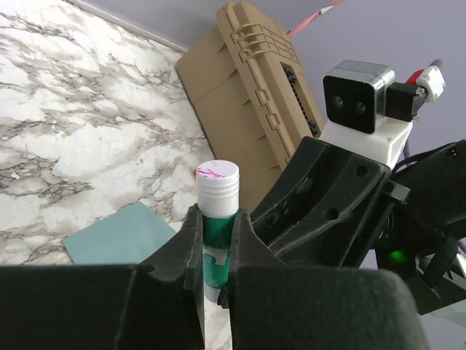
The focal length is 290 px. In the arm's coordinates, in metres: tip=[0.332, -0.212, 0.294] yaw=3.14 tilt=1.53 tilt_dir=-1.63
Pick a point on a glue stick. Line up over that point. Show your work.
Glue stick: at (217, 176)
Spot straight below the gripper: (21, 299)
Offset right in the image ≈ -0.025 m, ignoring height (the point only appears right of the landing spot because of the viewpoint)
Offset up in the image ≈ 0.001 m
Image right, in the arm's axes = (cos(yaw), sin(yaw)) = (cos(3.14), sin(3.14)) = (-1.000, 0.002)
Image up, in the arm's axes = (-sin(yaw), cos(yaw)) = (-0.002, -1.000)
Move = offset right · image right + offset up · image up = -0.025 · (-1.000, 0.002) + 0.001 · (-0.002, -1.000) = (0.025, -0.001) m
Target = tip + move = (0.332, -0.212) + (0.025, -0.001) = (0.357, -0.213) m
Length of the move = √(0.025² + (-0.001)²) = 0.025 m
Lined up already (within 0.02 m)? 0.025 ≥ 0.02, so no
